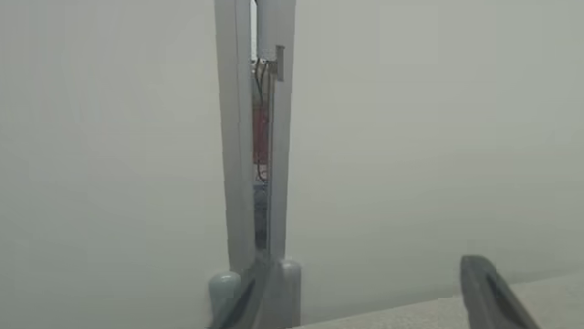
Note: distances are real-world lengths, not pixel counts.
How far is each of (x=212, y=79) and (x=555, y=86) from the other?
42.5cm

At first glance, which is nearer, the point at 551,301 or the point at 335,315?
the point at 551,301

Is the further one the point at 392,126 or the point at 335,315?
the point at 335,315

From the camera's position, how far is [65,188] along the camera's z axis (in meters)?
0.475

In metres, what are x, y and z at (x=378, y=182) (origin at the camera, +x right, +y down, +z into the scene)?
(0.108, 0.022, 0.561)

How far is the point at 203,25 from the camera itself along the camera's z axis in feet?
1.474

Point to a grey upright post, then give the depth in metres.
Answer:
(236, 121), 0.493 metres

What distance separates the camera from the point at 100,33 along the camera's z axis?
0.435 m

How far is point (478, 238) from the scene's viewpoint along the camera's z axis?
0.631 meters

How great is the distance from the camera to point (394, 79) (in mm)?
514

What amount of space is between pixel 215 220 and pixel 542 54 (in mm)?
443

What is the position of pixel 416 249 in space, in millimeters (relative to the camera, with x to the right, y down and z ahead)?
(177, 119, 615)

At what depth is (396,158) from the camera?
1.815 ft

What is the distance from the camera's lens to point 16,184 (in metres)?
0.464

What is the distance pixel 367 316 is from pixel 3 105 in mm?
358

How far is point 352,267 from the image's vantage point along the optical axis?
0.607 meters

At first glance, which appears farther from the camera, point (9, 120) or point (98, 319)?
point (98, 319)

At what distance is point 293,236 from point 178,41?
25.4 centimetres
